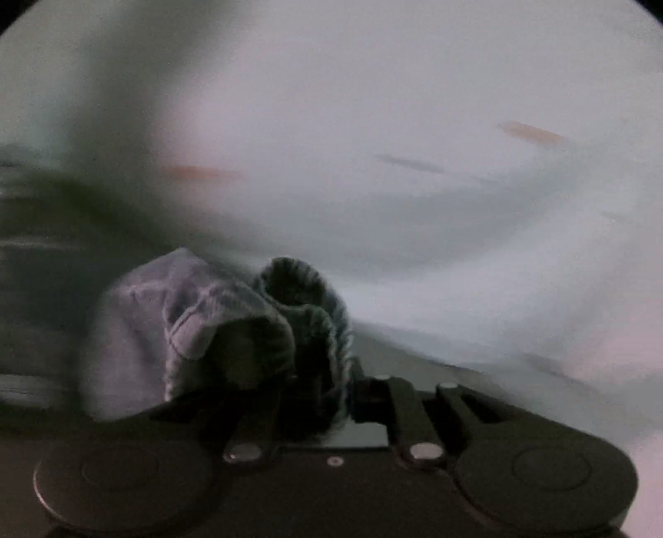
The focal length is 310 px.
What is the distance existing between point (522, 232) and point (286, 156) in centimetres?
40.5

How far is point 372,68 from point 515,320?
0.52m

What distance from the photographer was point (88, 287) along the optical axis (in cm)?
31.3

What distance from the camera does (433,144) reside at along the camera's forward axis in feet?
1.24

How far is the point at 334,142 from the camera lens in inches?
14.96

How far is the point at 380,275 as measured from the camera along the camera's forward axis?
0.48 metres

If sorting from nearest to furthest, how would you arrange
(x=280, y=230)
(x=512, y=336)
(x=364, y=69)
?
(x=364, y=69), (x=280, y=230), (x=512, y=336)

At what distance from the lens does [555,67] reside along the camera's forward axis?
1.013 ft

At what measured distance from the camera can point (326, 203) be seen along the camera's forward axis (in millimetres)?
417

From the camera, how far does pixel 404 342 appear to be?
1.801 ft

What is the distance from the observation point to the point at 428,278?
489 millimetres

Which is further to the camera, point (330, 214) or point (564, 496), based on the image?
point (330, 214)

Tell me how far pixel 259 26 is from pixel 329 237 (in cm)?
34.0

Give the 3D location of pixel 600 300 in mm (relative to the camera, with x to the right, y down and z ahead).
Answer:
(632, 34, 544)

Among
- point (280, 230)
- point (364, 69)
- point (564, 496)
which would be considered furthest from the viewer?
point (280, 230)

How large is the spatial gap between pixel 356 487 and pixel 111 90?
0.60 m

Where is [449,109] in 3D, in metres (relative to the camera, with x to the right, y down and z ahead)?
(0.154, -0.246, 0.356)

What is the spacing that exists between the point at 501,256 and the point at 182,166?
534mm

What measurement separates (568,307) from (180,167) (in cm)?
79.5

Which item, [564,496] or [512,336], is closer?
[564,496]

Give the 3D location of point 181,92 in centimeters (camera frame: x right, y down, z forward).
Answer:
(-22.9, -28.3, 34.2)

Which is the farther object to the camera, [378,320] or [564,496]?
[378,320]

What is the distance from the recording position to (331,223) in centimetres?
43.3
